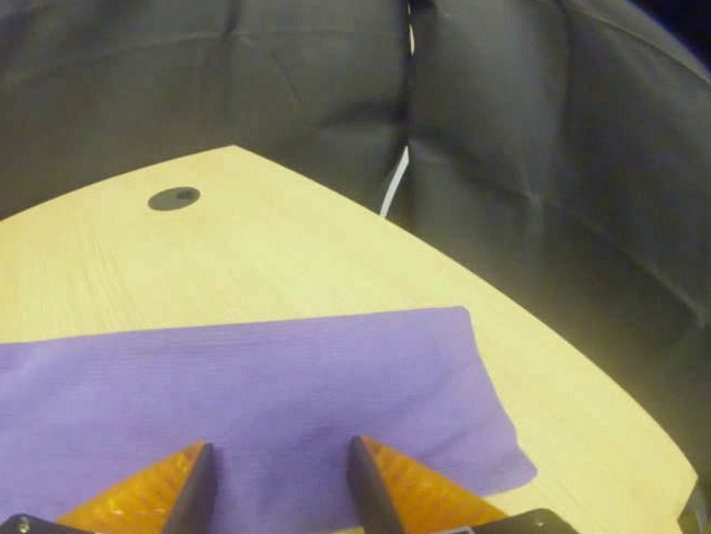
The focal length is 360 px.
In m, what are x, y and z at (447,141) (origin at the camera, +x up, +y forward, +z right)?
(0.225, 0.529, 0.152)

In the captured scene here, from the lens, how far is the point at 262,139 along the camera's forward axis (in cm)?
51.2

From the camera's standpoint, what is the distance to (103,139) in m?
0.356

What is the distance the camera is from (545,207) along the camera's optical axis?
474 mm

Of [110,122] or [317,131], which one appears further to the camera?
[317,131]

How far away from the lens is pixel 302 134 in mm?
533

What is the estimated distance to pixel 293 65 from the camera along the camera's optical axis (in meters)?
0.455

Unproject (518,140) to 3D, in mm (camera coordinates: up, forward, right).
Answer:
(214, 460, 244)

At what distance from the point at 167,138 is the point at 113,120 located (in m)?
0.085

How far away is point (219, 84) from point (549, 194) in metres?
0.482

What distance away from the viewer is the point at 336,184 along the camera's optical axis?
620 millimetres

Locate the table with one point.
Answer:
(188, 259)

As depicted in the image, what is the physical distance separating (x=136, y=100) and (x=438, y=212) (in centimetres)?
48.1

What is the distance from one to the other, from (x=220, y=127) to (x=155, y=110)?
10.3 cm

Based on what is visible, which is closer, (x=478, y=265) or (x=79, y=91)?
(x=79, y=91)

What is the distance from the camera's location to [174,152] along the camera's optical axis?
438mm

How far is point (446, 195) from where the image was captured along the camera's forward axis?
570mm

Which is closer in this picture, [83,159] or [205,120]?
[83,159]
